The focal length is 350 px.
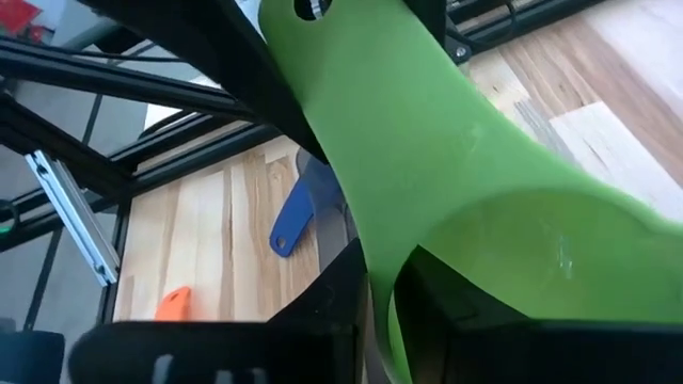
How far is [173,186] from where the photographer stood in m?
0.42

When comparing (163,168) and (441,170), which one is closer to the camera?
(441,170)

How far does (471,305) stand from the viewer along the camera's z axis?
0.06 meters

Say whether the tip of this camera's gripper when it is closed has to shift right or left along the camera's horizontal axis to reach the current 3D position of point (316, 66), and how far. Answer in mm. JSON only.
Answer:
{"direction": "left", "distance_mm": 18}

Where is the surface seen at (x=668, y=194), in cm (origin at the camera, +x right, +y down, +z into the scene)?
(22.0, 0.2, 23.3)

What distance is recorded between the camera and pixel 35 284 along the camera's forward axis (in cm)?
42.3

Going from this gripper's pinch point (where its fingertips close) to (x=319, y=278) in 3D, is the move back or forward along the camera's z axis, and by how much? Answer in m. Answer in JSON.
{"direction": "back", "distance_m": 0.034}

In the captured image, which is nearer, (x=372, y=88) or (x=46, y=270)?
(x=372, y=88)

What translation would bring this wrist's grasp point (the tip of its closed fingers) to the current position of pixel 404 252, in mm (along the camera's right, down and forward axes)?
(4, -3, -23)

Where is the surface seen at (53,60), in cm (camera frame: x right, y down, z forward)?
(-25.0, -11.2, 29.3)

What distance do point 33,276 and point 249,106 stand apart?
52.7 cm

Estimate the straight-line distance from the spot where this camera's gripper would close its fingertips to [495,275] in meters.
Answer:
0.04

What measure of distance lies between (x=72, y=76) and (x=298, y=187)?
0.706 feet

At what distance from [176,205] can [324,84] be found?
14.74 inches

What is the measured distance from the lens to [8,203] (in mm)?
458

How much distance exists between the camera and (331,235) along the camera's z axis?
30.5cm

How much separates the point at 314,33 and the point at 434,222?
0.176 feet

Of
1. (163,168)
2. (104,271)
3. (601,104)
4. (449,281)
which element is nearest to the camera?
(449,281)

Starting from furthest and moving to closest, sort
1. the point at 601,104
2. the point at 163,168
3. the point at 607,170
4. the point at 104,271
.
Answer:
the point at 163,168, the point at 104,271, the point at 601,104, the point at 607,170

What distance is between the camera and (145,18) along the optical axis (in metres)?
0.06

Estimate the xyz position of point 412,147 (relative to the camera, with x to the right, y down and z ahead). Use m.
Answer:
(0.015, -0.010, 0.080)

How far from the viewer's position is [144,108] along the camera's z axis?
527mm

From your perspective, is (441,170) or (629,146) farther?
(629,146)

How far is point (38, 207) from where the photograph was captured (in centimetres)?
46.3

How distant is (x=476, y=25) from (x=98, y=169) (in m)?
0.44

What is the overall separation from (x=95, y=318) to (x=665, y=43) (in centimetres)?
59.4

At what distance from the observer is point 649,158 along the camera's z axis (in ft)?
0.82
